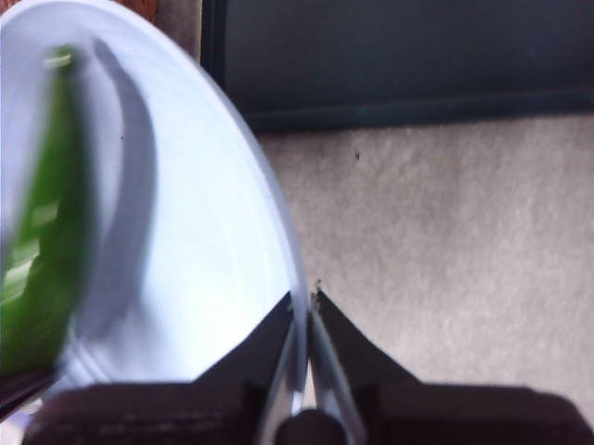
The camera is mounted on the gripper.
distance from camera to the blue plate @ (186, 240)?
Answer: 16.7 centimeters
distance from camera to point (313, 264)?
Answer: 26.8 centimeters
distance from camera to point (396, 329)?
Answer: 24.0 centimeters
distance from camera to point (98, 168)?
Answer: 18.5 centimeters
